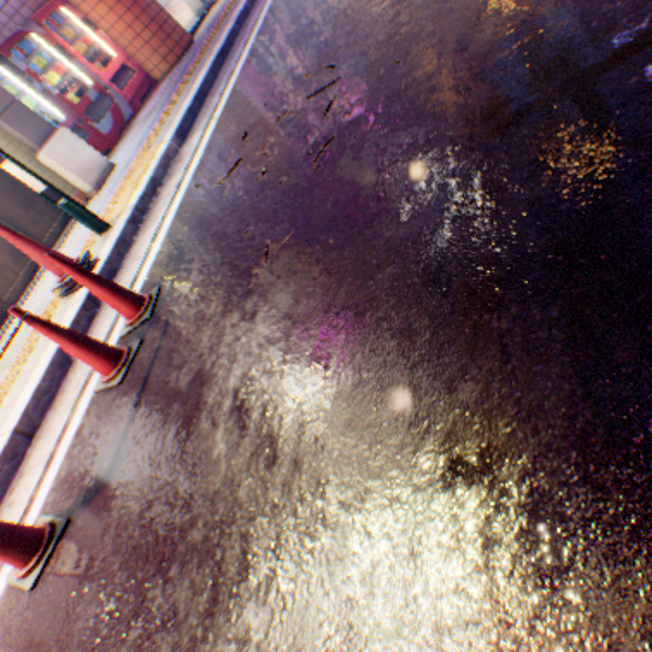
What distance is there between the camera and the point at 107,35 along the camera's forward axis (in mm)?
10687

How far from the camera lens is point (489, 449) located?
1911 mm

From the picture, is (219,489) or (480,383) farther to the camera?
(219,489)

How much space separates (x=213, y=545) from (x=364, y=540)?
35.3 inches

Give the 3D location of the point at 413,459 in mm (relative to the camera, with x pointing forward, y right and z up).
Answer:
(2129, 343, -497)

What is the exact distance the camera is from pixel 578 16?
2.91 meters

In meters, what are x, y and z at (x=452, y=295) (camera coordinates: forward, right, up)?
(2.44, 0.58, 0.14)

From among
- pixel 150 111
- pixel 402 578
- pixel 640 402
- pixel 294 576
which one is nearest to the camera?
pixel 640 402

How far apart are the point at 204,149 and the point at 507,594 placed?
633 cm

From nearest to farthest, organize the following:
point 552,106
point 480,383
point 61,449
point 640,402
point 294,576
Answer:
point 640,402
point 480,383
point 294,576
point 552,106
point 61,449

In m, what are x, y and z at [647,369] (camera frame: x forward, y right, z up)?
(1.63, 1.02, -0.14)

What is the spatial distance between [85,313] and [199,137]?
2961mm

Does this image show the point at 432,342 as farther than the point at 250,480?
No

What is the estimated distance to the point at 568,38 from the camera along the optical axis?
2.86 m

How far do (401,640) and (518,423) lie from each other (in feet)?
2.51

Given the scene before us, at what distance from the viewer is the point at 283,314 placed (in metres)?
3.38

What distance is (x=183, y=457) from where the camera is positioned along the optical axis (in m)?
3.29

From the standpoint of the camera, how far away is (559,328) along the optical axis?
1943 millimetres

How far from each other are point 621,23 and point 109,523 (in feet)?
12.9

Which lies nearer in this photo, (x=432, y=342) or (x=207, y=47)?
(x=432, y=342)

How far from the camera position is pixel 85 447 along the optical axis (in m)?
4.26

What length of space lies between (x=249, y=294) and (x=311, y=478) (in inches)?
66.5

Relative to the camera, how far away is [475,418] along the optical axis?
2017 millimetres
